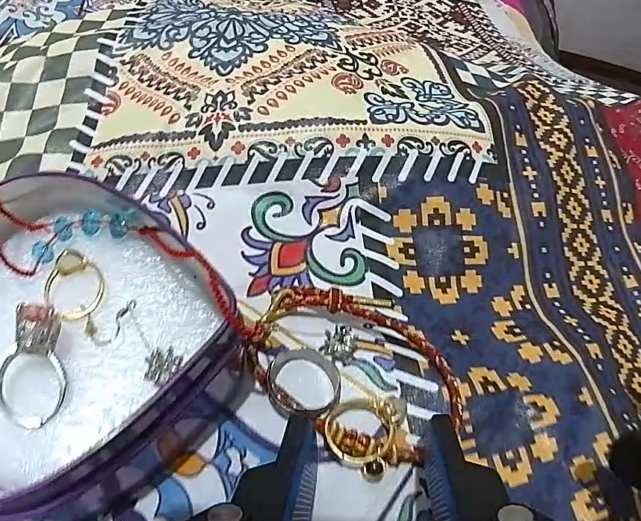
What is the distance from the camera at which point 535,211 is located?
183mm

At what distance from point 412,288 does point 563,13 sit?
1.830 meters

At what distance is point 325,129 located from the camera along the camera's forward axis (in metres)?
0.175

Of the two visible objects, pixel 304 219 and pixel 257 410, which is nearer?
pixel 257 410

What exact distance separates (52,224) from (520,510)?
0.487 ft

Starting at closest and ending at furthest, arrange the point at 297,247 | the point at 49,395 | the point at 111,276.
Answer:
the point at 49,395 < the point at 111,276 < the point at 297,247

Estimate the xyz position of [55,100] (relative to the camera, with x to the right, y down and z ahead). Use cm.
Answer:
(-12.2, -7.6, 17.6)

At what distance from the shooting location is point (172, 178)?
0.170 meters

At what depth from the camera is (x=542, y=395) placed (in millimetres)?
136

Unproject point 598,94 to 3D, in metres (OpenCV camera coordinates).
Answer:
(0.238, -0.155, 0.333)

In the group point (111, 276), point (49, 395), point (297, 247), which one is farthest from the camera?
point (297, 247)

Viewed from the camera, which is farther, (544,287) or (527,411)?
(544,287)

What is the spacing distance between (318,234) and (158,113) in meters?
0.085

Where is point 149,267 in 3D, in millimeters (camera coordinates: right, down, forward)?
(-48, 1, 122)

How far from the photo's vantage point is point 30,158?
0.531ft

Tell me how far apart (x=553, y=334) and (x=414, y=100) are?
119 millimetres

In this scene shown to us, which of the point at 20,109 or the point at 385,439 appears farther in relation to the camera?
the point at 20,109

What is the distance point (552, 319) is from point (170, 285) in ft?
0.459

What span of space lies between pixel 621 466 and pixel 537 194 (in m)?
0.125

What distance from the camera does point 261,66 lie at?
0.638ft

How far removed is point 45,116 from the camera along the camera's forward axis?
0.173 metres

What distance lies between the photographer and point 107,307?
11.5 cm

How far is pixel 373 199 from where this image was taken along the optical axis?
173mm
